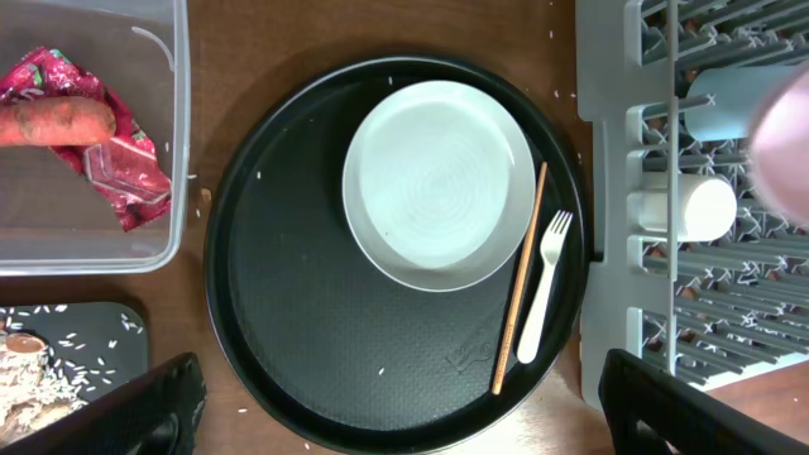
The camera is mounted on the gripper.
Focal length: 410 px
Measured along the approach axis, the fingertips are short of the carrot at pixel (x=68, y=120) by 20 cm.
Relative to the jaws, the side-to-side position of the red wrapper at pixel (x=116, y=163) is 21 cm to the left.
The side offset from the fingertips to the carrot at pixel (x=68, y=120) works out to 22 cm to the left.
The side-to-side move that centers the gripper on the white fork at pixel (x=554, y=235) is 15 cm to the right.
To reach the round black tray at pixel (x=360, y=353), the hand has to go left.
For alignment with the chopstick at pixel (x=544, y=169), the direction of travel is right.
